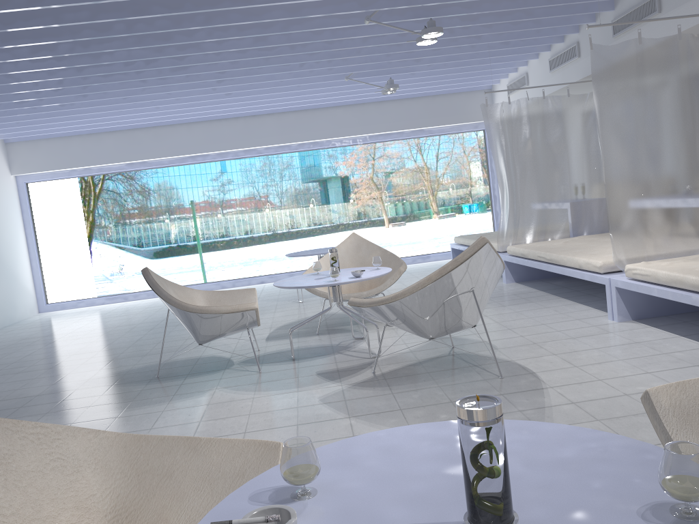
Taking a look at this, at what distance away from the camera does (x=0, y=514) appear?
1.26m

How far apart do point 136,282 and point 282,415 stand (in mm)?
8225

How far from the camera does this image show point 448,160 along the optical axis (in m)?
10.8

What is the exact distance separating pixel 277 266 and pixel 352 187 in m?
1.93

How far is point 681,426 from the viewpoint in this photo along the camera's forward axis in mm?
1413

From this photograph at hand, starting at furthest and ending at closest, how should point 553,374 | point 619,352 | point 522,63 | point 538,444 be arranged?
1. point 522,63
2. point 619,352
3. point 553,374
4. point 538,444

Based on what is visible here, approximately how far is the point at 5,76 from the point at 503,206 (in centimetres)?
490

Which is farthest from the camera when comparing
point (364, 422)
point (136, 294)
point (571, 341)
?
point (136, 294)

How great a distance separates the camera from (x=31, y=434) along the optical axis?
1392mm

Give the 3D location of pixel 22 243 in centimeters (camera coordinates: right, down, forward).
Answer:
(-464, -26, 860)

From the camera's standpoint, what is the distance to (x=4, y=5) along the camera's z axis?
3.74m

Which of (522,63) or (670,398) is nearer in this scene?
(670,398)

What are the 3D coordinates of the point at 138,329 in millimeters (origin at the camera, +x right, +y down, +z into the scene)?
(-2169, 699, 6234)

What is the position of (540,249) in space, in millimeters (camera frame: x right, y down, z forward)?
(1722, -114, 5464)

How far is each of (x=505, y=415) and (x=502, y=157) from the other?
13.2 ft

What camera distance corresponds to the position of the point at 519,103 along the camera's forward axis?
244 inches

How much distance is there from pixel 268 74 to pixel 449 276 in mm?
3980

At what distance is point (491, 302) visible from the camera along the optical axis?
5356 millimetres

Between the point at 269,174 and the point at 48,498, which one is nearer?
the point at 48,498

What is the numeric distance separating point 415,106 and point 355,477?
27.4ft

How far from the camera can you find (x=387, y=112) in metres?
8.87

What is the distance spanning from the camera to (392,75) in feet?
24.4

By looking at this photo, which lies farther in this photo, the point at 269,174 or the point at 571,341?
the point at 269,174
